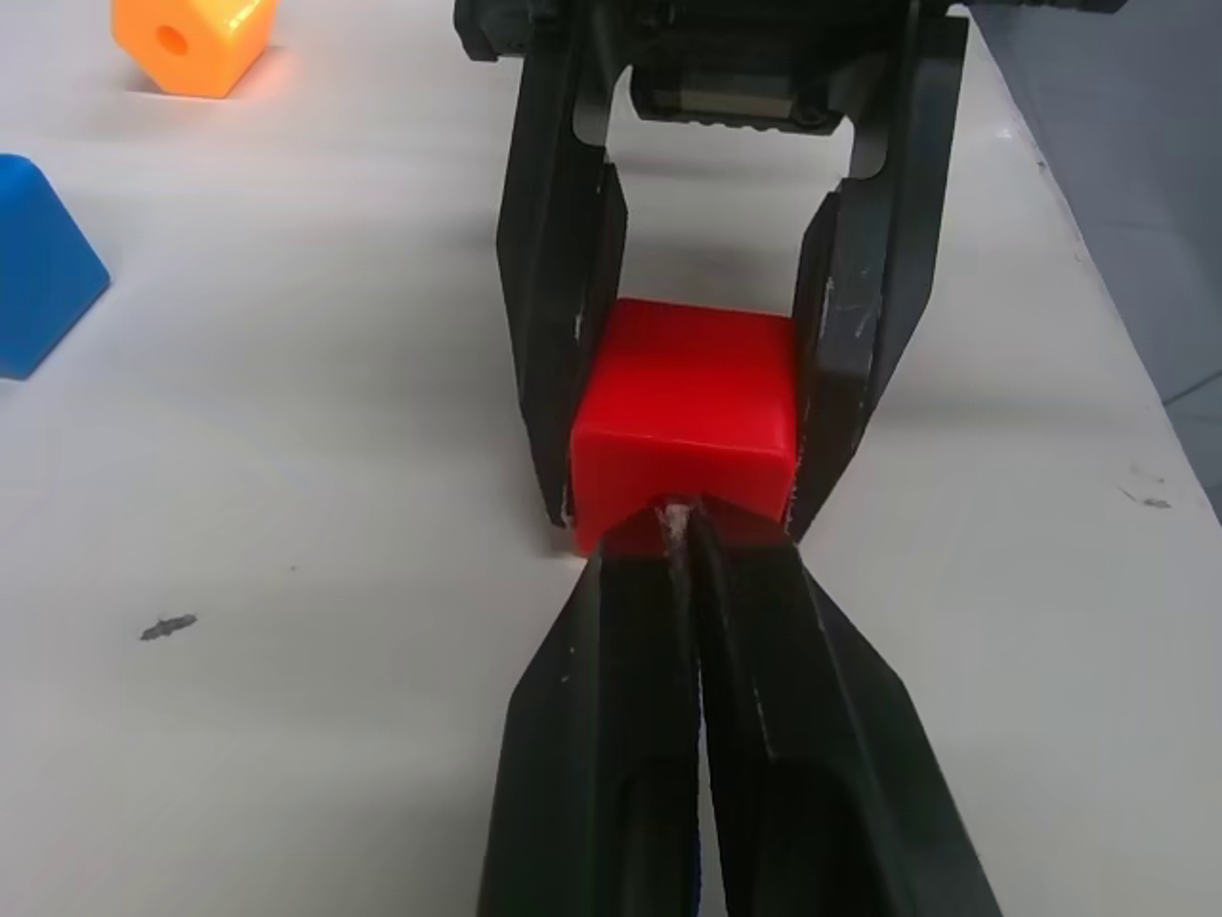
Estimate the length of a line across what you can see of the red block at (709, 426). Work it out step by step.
Actual size ≈ 2.9 cm
Endpoints: (573, 426), (797, 426)
Size in the image = 797 - 573 = 224 px
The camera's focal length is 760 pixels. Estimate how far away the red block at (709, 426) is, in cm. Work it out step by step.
Distance = focal length * actual size / size in the image = 760 * 2.9 / 224 = 9.8 cm
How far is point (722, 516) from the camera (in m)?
0.092
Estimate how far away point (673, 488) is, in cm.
10.0
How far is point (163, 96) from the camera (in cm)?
20.0
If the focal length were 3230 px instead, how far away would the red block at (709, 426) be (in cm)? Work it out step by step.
Distance = focal length * actual size / size in the image = 3230 * 2.9 / 224 = 41.8 cm
